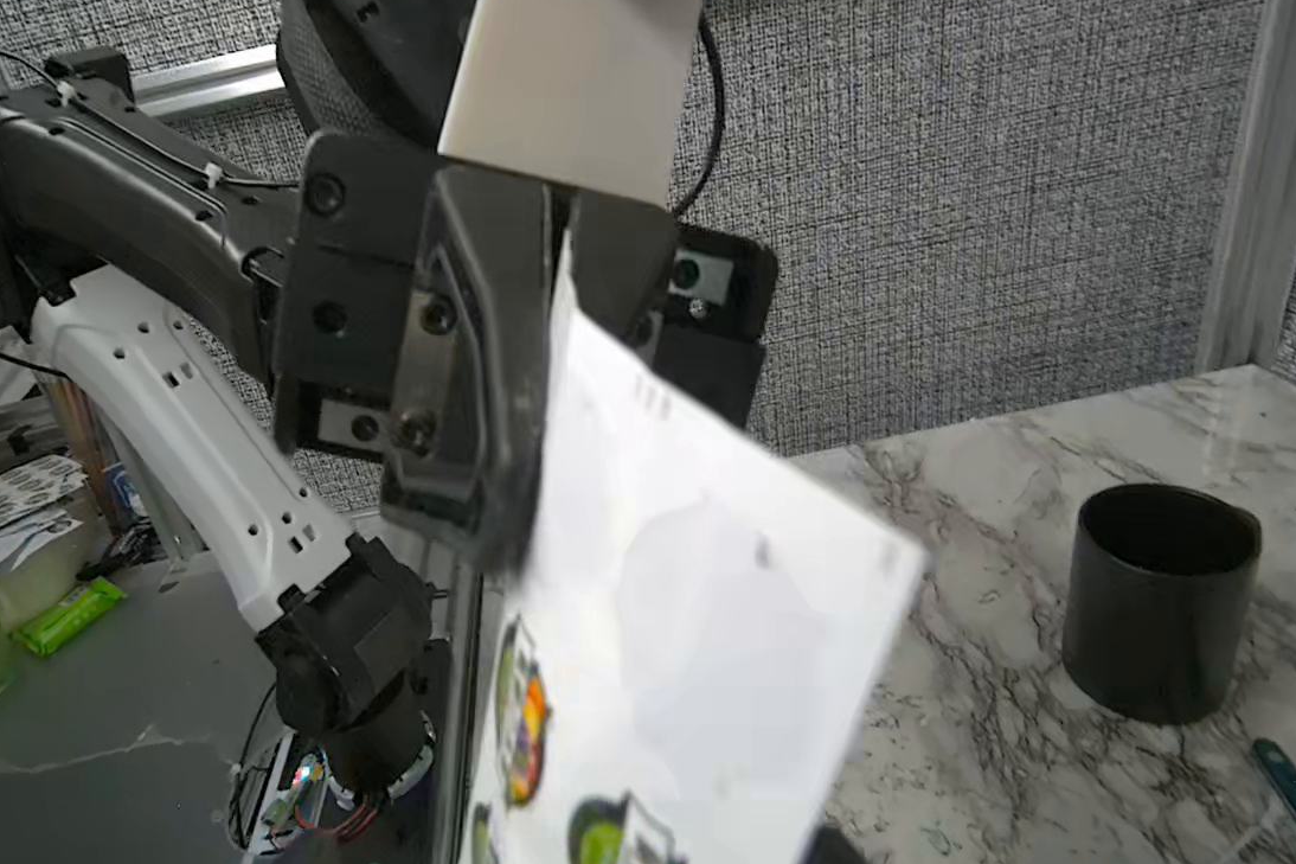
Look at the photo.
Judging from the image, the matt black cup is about 127 mm long.
